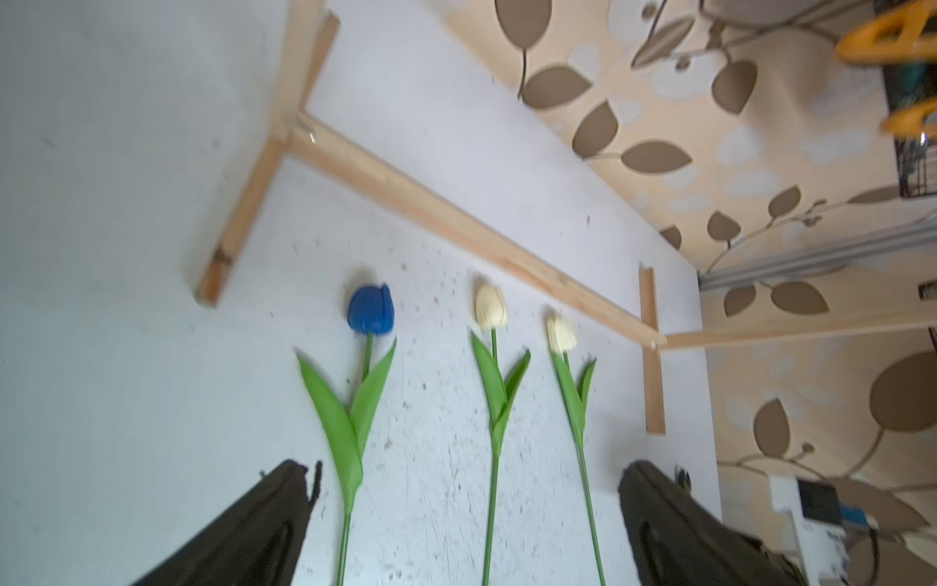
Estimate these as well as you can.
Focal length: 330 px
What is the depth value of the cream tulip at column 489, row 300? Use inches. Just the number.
13.6
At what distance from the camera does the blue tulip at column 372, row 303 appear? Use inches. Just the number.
10.5
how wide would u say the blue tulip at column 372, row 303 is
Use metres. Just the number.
0.036
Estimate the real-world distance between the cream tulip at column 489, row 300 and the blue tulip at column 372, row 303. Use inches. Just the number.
5.0
